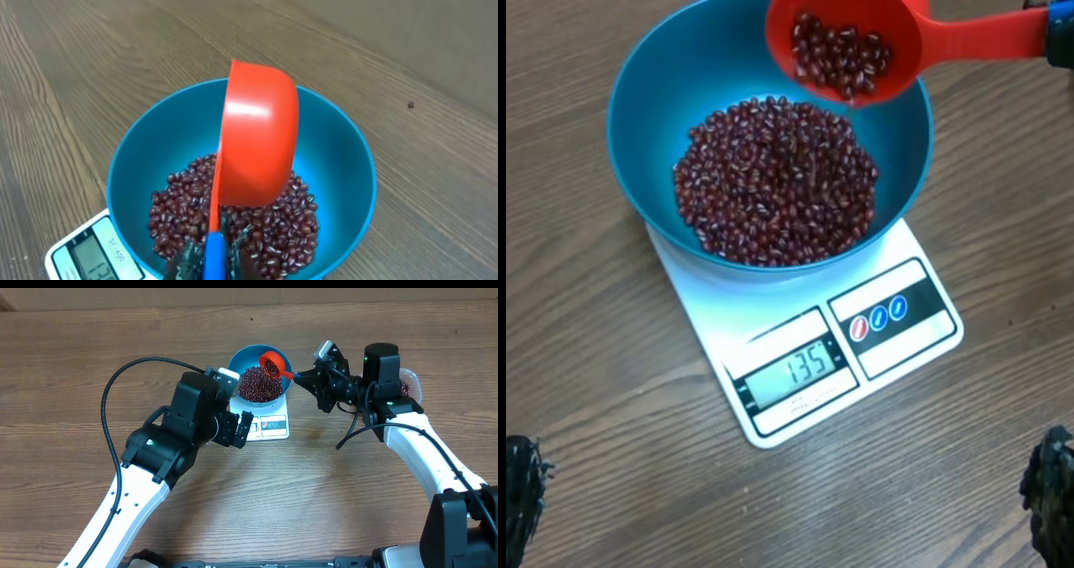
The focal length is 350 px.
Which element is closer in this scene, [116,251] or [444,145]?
[116,251]

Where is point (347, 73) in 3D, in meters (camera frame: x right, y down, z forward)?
(0.121, -0.083, 0.449)

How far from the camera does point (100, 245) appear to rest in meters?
0.279

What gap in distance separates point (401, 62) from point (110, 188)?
1.270ft

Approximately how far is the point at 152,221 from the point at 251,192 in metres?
0.135

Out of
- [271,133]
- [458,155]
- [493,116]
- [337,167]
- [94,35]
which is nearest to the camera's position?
[271,133]

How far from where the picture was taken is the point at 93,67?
466mm

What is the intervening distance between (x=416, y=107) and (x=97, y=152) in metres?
0.354

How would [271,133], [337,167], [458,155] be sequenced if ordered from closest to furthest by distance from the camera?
[271,133] < [337,167] < [458,155]

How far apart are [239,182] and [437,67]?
37.2 cm

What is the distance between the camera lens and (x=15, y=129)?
39.3 centimetres

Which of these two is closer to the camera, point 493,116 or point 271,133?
point 271,133

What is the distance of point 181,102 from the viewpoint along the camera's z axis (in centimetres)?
27.6

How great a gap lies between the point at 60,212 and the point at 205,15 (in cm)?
37.0

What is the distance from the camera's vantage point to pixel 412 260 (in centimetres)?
29.2

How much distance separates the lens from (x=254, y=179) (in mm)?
134

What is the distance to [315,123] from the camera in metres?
0.275

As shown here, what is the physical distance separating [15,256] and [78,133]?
0.144m

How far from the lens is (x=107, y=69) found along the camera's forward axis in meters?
0.465

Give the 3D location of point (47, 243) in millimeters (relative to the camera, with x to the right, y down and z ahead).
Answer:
(-178, 92, 300)

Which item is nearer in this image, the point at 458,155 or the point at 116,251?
the point at 116,251

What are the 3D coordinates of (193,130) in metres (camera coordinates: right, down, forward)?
(-0.047, -0.008, 0.295)

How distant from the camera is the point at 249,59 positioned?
472mm
